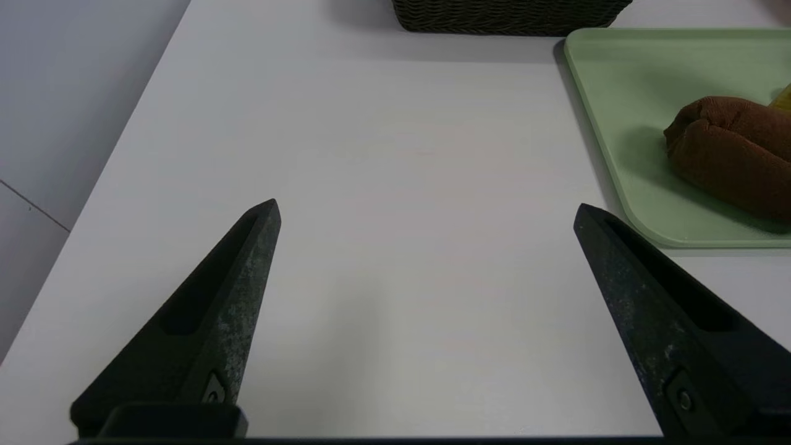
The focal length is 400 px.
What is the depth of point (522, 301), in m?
0.27
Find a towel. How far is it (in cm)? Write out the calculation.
Position in the image: (735, 151)
Opposite edges: (721, 200), (746, 99)
Apparent span = √((746 - 721)² + (200 - 99)²) = 104 px
True span ≈ 7.3 cm
Distance = focal length · true span / apparent span = 400 · 7.3 / 104 = 28.1 cm
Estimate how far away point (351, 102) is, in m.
0.38
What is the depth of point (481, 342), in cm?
25.8
